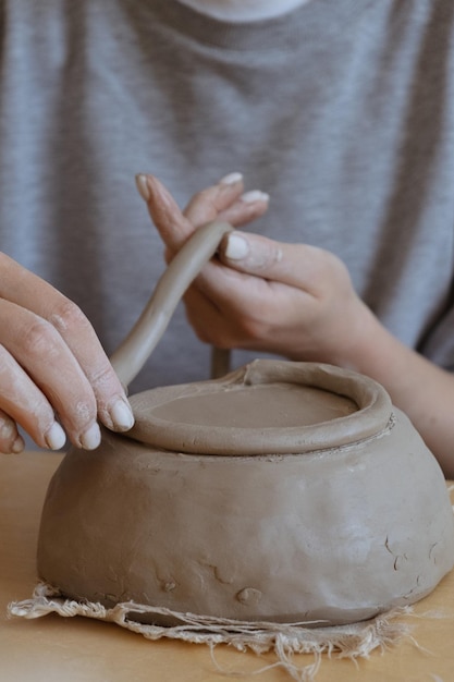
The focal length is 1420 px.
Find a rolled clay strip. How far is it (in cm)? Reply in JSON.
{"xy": [167, 301], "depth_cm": 73.8}
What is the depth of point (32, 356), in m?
0.635
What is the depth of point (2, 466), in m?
0.826
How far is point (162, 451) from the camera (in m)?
0.659
